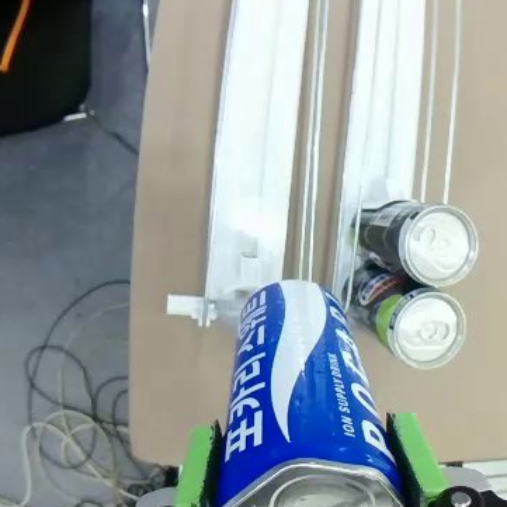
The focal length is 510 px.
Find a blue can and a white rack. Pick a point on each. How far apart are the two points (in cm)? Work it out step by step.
Blue can: pixel (306, 392), depth ≈ 13.4 cm
White rack: pixel (257, 110), depth ≈ 42.8 cm
Offset in the image plane ≈ 19.9 cm
Depth offset = 42.8 − 13.4 = 29.4 cm
Total distance = √(offset in the image plane² + depth offset²) = √(19.9² + 29.4²) = 35.5 cm
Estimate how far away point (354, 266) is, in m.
0.464
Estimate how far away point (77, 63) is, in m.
0.844
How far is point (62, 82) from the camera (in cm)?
84.0
